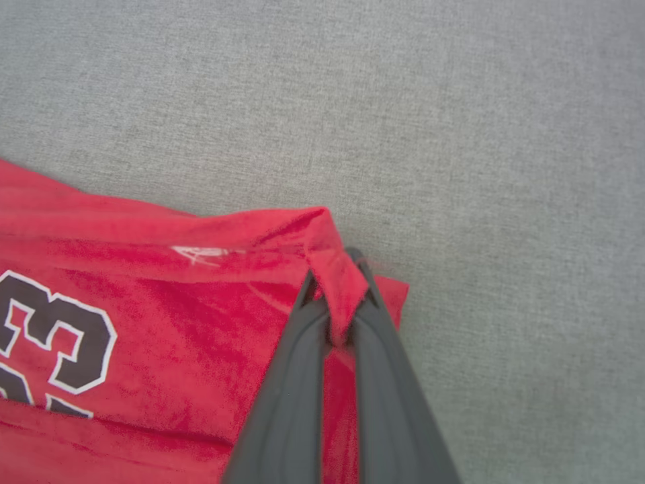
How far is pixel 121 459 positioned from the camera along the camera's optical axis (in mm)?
151

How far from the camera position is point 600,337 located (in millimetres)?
150

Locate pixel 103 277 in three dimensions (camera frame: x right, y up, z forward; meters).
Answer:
(-0.114, -0.019, 0.172)

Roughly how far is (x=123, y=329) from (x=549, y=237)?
0.719 ft

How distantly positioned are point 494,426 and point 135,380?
0.173m

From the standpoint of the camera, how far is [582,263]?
0.157 m

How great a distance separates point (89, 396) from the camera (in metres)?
0.164

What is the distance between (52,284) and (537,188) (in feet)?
0.856

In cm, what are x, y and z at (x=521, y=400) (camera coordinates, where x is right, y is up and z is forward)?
(9.3, -7.5, 14.9)

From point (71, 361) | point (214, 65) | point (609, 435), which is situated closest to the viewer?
point (609, 435)

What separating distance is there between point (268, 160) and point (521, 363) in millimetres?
162

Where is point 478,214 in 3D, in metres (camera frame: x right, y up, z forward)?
(0.080, 0.014, 0.164)

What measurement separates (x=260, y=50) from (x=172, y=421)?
8.17 inches

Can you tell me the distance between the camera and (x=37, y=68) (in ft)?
0.684

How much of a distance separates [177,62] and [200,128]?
5.1cm

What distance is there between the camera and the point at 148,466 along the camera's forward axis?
14.8 centimetres

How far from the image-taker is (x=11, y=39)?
0.717ft

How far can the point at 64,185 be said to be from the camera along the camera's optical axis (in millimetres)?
184

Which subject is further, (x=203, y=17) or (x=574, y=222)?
(x=203, y=17)

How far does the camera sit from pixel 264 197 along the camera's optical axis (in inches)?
6.84

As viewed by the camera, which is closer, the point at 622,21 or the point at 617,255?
the point at 617,255

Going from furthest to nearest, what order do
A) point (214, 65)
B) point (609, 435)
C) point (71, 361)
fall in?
point (214, 65), point (71, 361), point (609, 435)
